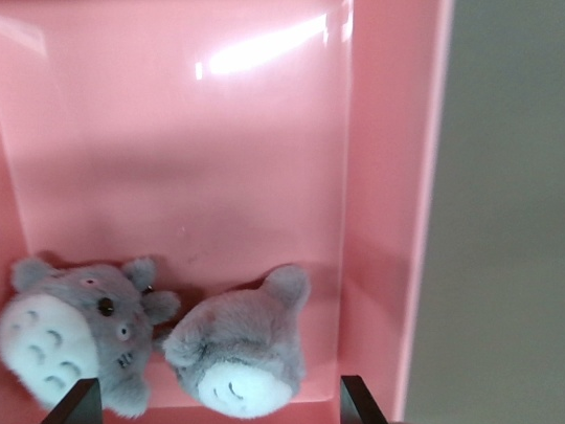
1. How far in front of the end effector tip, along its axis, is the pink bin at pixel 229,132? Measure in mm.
103 mm.
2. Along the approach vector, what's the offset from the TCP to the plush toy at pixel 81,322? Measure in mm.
72 mm.
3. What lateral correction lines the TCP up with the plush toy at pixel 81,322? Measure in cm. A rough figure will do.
9 cm to the left.
